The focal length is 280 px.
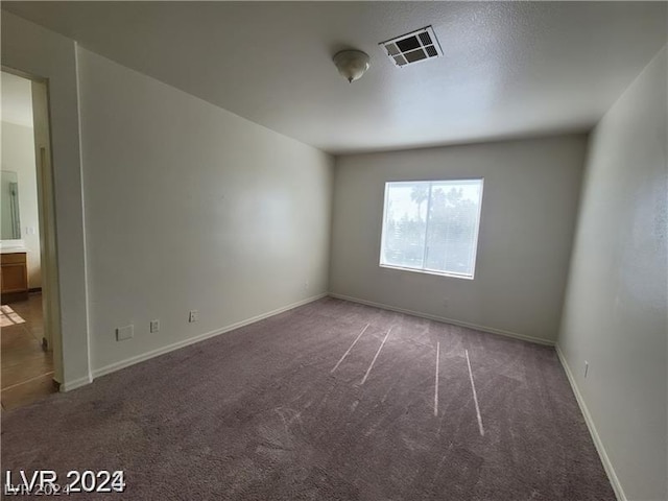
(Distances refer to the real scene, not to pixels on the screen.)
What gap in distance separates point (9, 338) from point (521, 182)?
612 centimetres

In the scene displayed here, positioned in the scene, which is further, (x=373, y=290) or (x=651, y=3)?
(x=373, y=290)

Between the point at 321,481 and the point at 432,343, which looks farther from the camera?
the point at 432,343

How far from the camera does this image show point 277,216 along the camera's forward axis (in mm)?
3949

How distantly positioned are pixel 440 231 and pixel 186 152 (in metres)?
3.48

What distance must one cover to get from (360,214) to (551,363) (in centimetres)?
323

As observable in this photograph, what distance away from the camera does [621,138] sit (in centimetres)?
216

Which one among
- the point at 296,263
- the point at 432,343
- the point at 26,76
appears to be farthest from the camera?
the point at 296,263

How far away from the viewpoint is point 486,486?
153 centimetres

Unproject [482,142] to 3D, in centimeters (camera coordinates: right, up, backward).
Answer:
(202, 146, -373)

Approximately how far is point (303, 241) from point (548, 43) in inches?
139

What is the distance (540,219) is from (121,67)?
4.64 meters

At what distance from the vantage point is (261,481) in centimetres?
150

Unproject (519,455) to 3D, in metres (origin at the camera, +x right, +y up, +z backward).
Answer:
(1.18, -1.30, -1.75)

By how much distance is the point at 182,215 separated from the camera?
2.81 metres

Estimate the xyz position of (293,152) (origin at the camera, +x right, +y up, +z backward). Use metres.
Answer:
(-0.60, 1.46, -4.11)

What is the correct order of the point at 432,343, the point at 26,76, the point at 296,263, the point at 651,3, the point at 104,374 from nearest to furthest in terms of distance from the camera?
1. the point at 651,3
2. the point at 26,76
3. the point at 104,374
4. the point at 432,343
5. the point at 296,263

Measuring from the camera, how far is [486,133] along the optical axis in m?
3.37

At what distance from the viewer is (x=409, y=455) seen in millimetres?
1721

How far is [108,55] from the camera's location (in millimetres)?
2145

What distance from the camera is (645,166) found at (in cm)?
172

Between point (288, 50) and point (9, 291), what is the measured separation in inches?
209

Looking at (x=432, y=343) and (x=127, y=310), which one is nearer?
(x=127, y=310)
